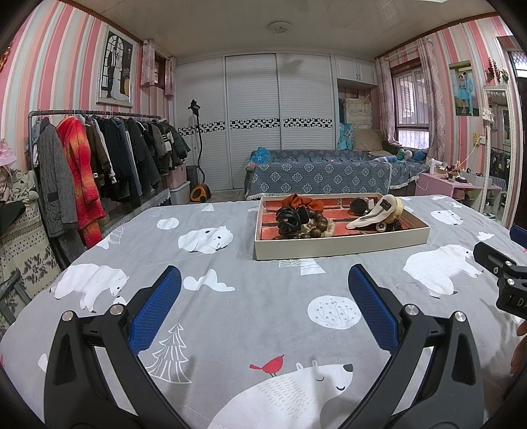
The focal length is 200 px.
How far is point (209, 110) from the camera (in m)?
3.262
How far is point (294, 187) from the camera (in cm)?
166.6
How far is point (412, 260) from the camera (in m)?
0.261
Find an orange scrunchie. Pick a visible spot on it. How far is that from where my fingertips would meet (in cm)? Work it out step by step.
Where the fingertips would meet: at (262, 263), depth ≈ 13.1 cm
Orange scrunchie: at (293, 200), depth ≈ 45.7 cm
Ahead = object depth - fingertip depth = 45.7 - 13.1 = 32.6 cm
Right of the fingertips ≈ 6.9 cm
Down from the fingertips ≈ -5.7 cm
Total distance = sqrt(ahead^2 + right^2 + down^2) = sqrt(32.6^2 + 6.9^2 + (-5.7)^2) = 33.8 cm
